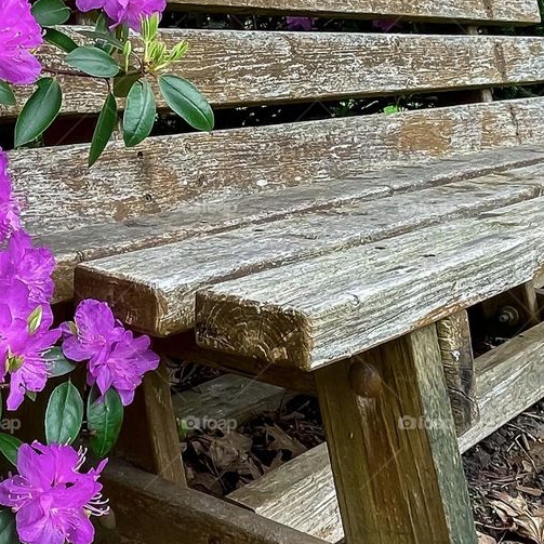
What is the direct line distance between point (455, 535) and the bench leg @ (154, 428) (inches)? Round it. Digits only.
13

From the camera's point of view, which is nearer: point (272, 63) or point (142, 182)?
point (142, 182)

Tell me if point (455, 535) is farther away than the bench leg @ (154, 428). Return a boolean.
false

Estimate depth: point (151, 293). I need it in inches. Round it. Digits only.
29

